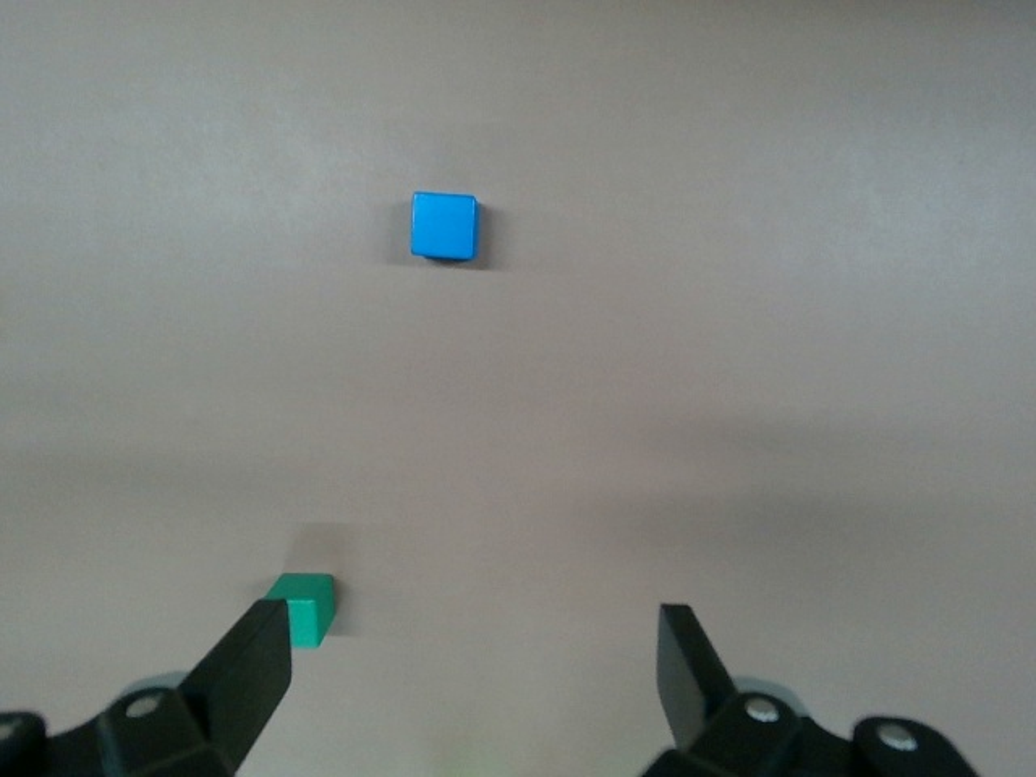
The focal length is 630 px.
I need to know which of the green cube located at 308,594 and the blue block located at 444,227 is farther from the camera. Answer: green cube
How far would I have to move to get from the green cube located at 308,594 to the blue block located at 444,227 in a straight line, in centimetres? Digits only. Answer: 34.9
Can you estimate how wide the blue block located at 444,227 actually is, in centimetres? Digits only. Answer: 5.2
